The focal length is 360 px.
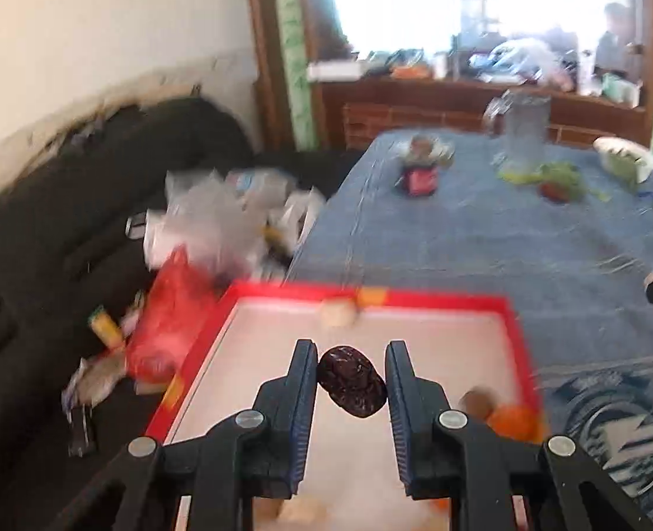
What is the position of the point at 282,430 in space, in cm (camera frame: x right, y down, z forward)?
(-1.0, 3.7, 7.6)

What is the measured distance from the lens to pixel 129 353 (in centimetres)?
60.6

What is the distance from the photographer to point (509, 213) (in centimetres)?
45.4

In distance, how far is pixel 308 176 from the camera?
1.193 meters

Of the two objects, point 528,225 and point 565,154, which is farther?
point 565,154

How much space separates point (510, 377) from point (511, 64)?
1167 millimetres

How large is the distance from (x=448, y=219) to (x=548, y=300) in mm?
184

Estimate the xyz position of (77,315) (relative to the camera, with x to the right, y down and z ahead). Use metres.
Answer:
(-0.625, 0.127, 0.744)

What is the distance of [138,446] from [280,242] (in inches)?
35.30

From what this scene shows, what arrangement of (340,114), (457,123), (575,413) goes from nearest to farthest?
(575,413) → (457,123) → (340,114)

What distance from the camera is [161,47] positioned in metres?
1.112

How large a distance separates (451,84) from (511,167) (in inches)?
23.71

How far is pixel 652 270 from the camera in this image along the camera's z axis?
0.974 ft

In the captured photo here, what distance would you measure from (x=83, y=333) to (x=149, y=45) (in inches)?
40.78

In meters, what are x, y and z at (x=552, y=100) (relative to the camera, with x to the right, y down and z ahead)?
(0.670, -0.493, 0.848)

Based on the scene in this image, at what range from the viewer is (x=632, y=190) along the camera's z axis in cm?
46.8

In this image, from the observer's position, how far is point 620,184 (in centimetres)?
49.2

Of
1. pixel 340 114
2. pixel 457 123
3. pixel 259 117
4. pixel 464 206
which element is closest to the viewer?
pixel 464 206

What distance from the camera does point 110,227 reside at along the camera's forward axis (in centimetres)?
86.0

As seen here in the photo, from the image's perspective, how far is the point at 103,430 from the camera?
0.584m

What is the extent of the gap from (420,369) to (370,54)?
1.257 meters

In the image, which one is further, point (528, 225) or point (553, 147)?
point (553, 147)

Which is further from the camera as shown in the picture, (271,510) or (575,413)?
(575,413)
